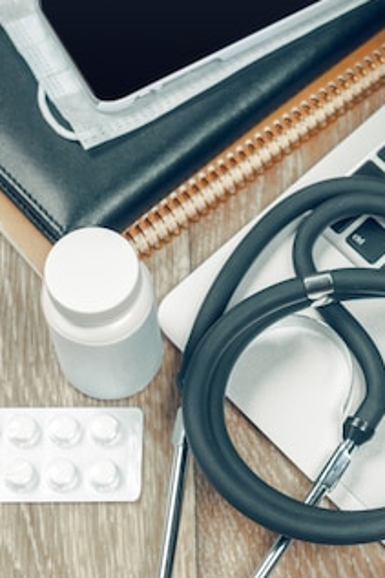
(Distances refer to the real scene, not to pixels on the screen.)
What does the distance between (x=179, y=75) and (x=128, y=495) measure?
244 mm

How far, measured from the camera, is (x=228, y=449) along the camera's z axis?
721mm

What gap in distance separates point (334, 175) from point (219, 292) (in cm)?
11

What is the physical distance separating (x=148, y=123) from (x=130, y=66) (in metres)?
0.03

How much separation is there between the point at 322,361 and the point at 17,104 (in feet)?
0.78

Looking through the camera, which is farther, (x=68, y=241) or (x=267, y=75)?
(x=267, y=75)

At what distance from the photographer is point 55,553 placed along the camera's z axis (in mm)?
753

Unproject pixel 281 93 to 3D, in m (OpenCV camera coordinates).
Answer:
(0.05, -0.12, 0.82)

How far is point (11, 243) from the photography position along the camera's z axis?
813 millimetres

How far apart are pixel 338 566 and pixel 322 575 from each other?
1 centimetres

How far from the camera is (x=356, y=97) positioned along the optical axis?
834 mm

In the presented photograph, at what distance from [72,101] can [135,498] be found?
0.23 metres

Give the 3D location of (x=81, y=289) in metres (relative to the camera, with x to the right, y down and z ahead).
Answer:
(-0.06, 0.00, 0.68)

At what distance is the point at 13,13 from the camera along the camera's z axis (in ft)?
2.72

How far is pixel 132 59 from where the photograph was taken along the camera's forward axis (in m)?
0.80

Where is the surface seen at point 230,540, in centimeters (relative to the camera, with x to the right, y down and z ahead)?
(2, 14, 75)

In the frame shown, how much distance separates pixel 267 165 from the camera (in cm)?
82

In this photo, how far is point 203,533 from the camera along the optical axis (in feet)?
2.47

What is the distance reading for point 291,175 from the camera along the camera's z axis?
82cm

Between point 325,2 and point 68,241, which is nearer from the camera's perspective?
point 68,241
